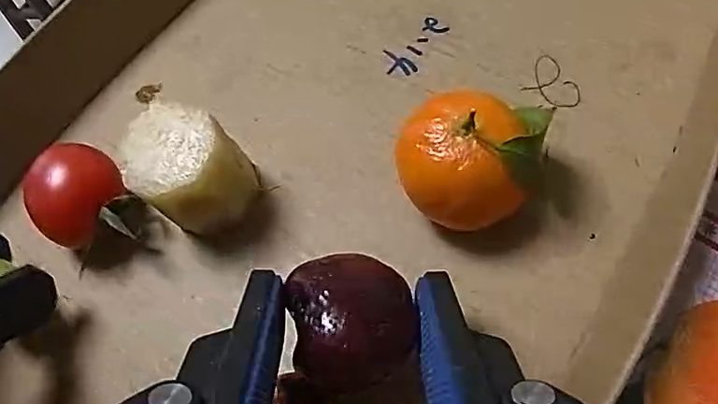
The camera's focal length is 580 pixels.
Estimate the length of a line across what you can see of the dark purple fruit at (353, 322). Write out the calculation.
True span: about 2.9 cm
Opposite edges: (345, 254), (361, 388)
Span in the image = sqrt((361 - 345)^2 + (388 - 254)^2) = 135 px
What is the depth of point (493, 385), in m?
0.083
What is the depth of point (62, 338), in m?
0.156
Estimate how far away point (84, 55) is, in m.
0.210
